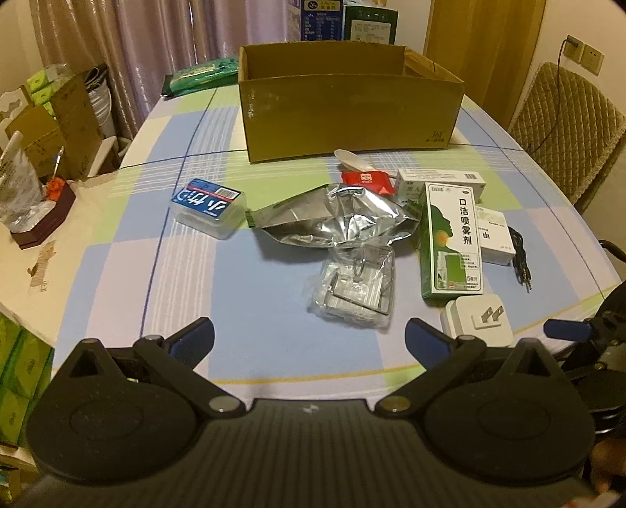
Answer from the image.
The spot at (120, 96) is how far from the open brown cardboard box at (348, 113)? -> Estimated: 147.8 cm.
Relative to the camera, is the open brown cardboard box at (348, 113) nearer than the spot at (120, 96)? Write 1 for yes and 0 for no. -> 1
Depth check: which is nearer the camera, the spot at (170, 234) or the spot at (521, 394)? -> It looks like the spot at (521, 394) is nearer.
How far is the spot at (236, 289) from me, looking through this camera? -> Roughly 27.2 cm from the viewpoint.
